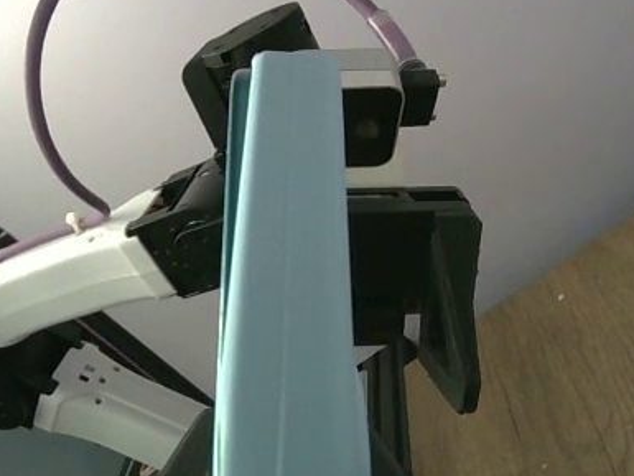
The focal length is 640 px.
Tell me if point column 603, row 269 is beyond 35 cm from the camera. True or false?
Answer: True.
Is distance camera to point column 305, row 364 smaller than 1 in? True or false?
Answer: False.
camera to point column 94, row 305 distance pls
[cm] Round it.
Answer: 43 cm.
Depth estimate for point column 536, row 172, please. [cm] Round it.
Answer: 73 cm.
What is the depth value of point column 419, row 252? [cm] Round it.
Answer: 27 cm.
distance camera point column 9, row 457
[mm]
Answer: 3245 mm.
